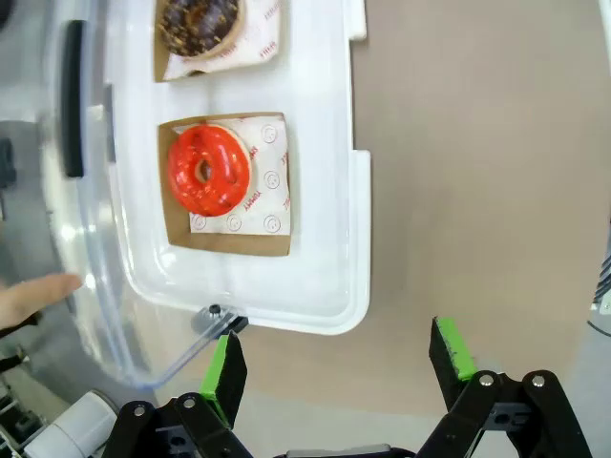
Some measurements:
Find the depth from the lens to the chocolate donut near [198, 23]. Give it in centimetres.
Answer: about 28.4cm
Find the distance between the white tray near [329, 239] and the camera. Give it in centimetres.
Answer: about 33.0cm
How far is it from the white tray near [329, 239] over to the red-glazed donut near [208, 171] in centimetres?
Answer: about 13.4cm
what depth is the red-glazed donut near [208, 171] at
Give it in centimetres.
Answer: about 32.0cm
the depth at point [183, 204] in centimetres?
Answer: about 33.0cm
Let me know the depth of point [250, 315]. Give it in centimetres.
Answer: about 35.8cm
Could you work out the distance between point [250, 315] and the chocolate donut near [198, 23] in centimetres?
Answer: about 30.5cm
